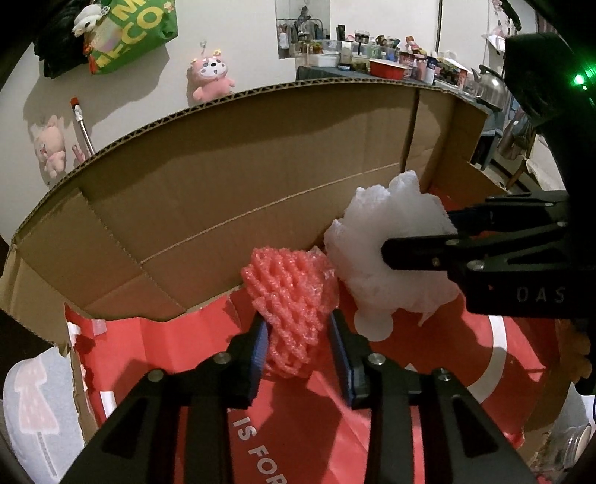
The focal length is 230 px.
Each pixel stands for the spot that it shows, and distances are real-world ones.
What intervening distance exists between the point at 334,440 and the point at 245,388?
9.4 centimetres

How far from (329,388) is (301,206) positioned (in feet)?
0.408

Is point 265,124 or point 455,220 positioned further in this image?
point 455,220

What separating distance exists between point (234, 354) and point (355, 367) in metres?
0.048

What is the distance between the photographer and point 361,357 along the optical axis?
81 mm

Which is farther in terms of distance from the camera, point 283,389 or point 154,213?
point 283,389

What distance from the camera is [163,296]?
0.474 feet

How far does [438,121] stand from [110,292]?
0.949 feet

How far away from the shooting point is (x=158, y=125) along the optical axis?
7.0 centimetres

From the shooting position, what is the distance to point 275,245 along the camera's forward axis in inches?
6.67

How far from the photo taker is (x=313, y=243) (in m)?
0.191

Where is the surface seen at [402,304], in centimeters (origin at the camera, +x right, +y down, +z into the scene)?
(6.6, 2.9, 13.3)

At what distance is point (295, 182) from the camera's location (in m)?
0.135

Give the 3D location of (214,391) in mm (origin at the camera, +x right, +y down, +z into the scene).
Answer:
(-27, 42, 60)

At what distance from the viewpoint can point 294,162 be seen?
0.124 meters

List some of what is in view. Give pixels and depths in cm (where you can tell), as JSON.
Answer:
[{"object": "dark-clothed table", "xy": [320, 73], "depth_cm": 72.3}, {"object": "green printed tote bag", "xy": [132, 31]}, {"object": "off-white wall", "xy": [242, 40]}, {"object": "pink foam net", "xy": [291, 293]}]

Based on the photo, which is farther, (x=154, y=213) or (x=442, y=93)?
(x=442, y=93)

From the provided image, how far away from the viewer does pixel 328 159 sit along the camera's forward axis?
0.134m
